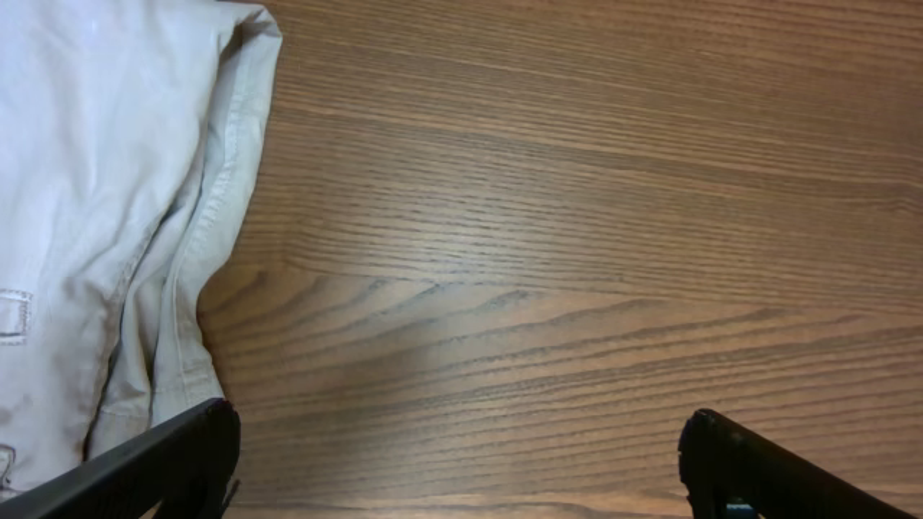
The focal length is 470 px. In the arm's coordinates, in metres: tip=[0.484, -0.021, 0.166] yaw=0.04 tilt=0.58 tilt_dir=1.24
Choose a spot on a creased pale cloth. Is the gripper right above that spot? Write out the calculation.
Creased pale cloth: at (136, 77)
Spot straight below the gripper: (388, 345)
Offset right in the picture ~ -0.112 m
Offset up in the picture ~ 0.117 m
Picture right, in the arm's axes = (cos(yaw), sin(yaw)) = (cos(0.04), sin(0.04)) = (0.999, 0.040)
Picture up, in the arm's axes = (-sin(yaw), cos(yaw)) = (-0.040, 0.999)
Move = offset right * picture right + offset up * picture up = -0.112 * (0.999, 0.040) + 0.117 * (-0.040, 0.999) = (-0.117, 0.112) m
Goal = tip + move = (0.484, -0.021) + (-0.117, 0.112) = (0.367, 0.091) m
Distance to move = sqrt((-0.117)**2 + 0.112**2) = 0.162 m
Lined up (within 0.02 m)? 0.162 >= 0.02, so no
